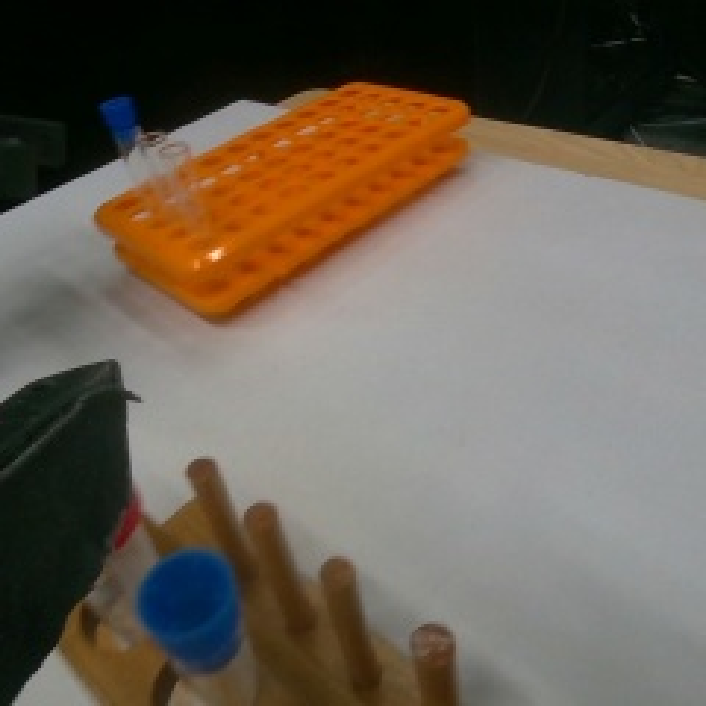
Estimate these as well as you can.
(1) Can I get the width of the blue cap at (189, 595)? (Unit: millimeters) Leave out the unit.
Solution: 17
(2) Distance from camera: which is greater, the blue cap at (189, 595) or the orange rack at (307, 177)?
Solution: orange rack
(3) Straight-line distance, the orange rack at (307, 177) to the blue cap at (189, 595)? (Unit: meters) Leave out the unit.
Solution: 0.325
